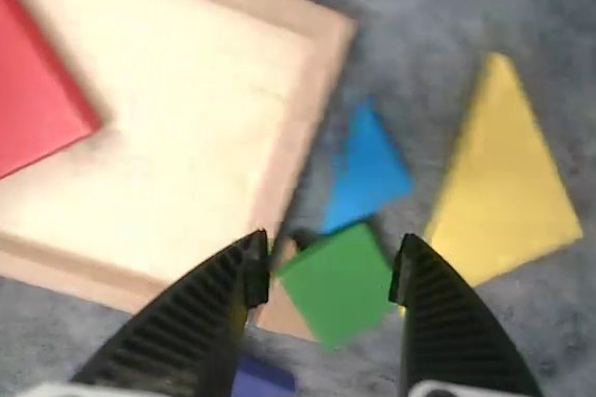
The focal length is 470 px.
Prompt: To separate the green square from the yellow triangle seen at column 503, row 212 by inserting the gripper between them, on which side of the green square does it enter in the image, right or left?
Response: right

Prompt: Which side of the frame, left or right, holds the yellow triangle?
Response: right

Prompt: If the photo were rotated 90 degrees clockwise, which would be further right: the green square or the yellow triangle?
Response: the yellow triangle

